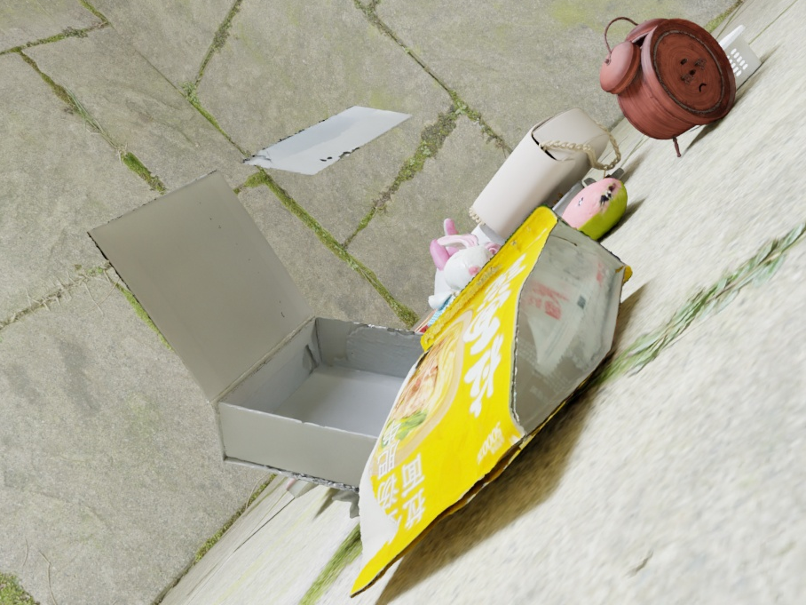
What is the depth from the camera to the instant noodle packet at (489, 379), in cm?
49.2
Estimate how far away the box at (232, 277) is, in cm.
68.1
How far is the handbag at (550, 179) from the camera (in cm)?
121.1
